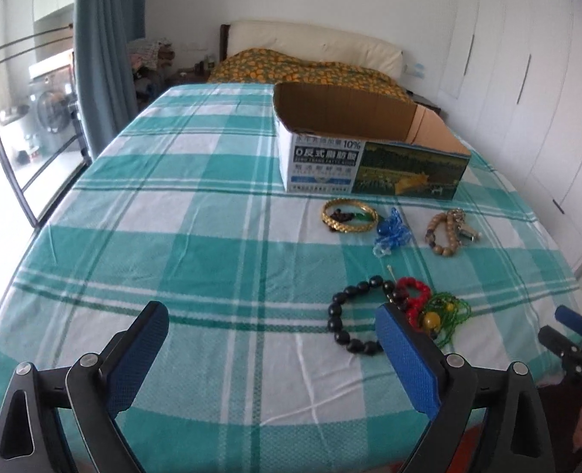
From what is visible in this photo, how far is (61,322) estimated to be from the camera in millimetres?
157

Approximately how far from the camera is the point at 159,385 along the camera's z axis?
148 millimetres

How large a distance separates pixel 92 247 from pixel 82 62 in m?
1.657

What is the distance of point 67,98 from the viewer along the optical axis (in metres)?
1.257

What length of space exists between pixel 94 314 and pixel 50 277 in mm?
80

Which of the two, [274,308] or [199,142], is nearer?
[274,308]

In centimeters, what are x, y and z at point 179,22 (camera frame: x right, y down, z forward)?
(-98.5, -198.2, 167.7)

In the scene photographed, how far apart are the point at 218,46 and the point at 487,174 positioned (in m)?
2.436

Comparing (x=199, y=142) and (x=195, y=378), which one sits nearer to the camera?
(x=195, y=378)

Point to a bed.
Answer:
[307, 67]

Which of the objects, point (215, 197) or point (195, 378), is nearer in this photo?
point (195, 378)

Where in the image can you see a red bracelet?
(414, 294)

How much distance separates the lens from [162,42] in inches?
65.87

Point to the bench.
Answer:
[187, 247]

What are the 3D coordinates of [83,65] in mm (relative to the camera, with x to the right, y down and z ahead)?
(-1239, -1046, 971)

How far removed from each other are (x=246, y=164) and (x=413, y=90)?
283.5 cm

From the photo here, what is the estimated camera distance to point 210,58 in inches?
78.41

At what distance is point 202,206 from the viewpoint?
0.286 metres

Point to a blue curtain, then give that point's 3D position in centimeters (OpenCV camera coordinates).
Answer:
(106, 33), at (-112.4, -127.8, 96.9)

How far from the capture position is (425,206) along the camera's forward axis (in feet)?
1.116

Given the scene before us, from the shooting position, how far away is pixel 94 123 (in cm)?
126.1
